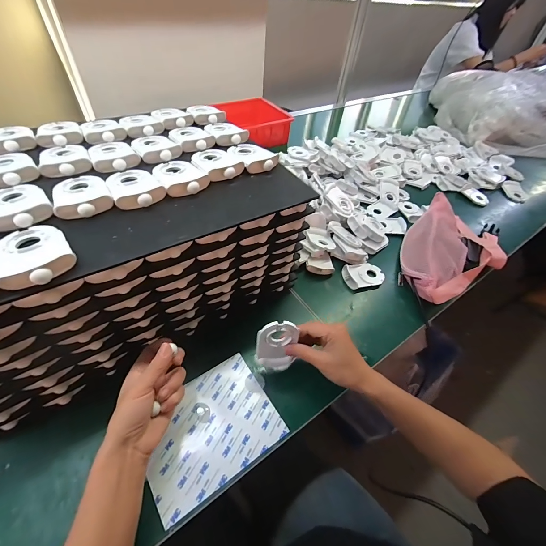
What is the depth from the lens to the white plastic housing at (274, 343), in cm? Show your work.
Edge pixels: (276, 321), (276, 372)
True size across the line of sight ≈ 7.2 cm
Apparent size = 372 − 321 = 51 px
Focal length ≈ 280 px
Distance from the camera = focal length × true size ÷ apparent size = 280 × 7.2 ÷ 51 = 39.5 cm
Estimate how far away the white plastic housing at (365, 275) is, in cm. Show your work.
Edge pixels: (342, 278), (384, 274)
True size across the line of sight ≈ 8.8 cm
Apparent size = √((384 − 342)² + (278 − 274)²) = 42 px
Distance from the camera = focal length × true size ÷ apparent size = 280 × 8.8 ÷ 42 = 58.7 cm
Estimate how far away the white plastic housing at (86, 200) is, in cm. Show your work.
Edge pixels: (52, 197), (112, 197)
True size across the line of sight ≈ 7.3 cm
Apparent size = 112 − 52 = 60 px
Distance from the camera = focal length × true size ÷ apparent size = 280 × 7.3 ÷ 60 = 34.1 cm
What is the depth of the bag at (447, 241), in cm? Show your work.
Edge pixels: (430, 204), (505, 264)
True size across the line of sight ≈ 21.5 cm
Apparent size = √((505 − 430)² + (264 − 204)²) = 96 px
Distance from the camera = focal length × true size ÷ apparent size = 280 × 21.5 ÷ 96 = 62.7 cm
